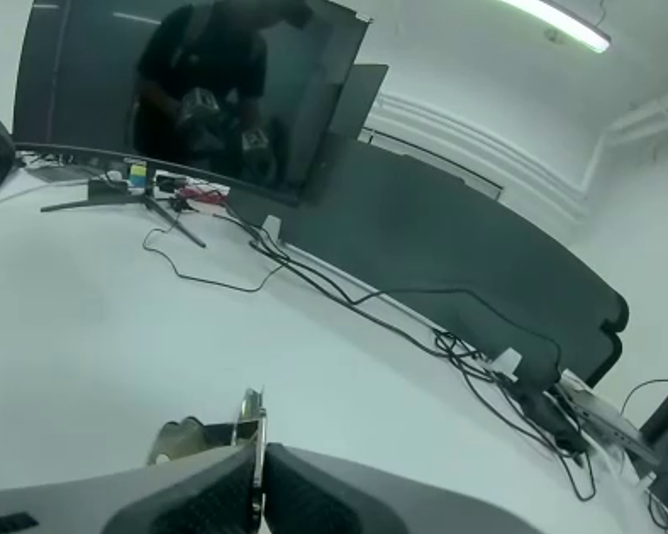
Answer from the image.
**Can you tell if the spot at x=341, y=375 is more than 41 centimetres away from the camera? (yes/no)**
no

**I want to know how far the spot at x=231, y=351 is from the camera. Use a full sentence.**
Relative to the camera, the spot at x=231, y=351 sits at a depth of 21.9 centimetres.

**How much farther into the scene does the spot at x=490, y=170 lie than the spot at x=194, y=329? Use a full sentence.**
Relative to the spot at x=194, y=329, the spot at x=490, y=170 is further back by 286.2 centimetres.

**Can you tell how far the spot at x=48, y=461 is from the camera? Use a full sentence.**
Along the camera's viewing axis, the spot at x=48, y=461 is 5.8 centimetres out.

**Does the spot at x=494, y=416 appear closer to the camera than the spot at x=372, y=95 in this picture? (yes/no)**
yes

